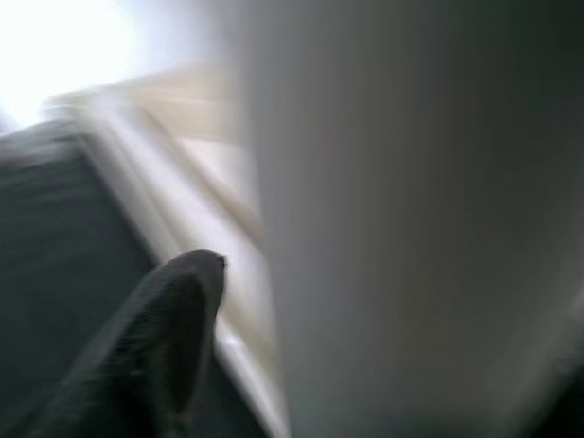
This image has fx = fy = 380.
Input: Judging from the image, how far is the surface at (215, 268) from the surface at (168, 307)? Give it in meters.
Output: About 0.019 meters.
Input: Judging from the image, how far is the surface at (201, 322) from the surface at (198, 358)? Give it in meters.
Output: About 0.007 meters.
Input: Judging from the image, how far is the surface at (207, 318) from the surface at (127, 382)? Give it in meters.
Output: About 0.024 meters.
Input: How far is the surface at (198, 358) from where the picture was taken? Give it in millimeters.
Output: About 78 millimeters.
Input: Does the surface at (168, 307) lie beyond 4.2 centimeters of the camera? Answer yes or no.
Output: Yes.
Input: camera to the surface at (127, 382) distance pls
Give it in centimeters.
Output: About 6.2 centimeters.
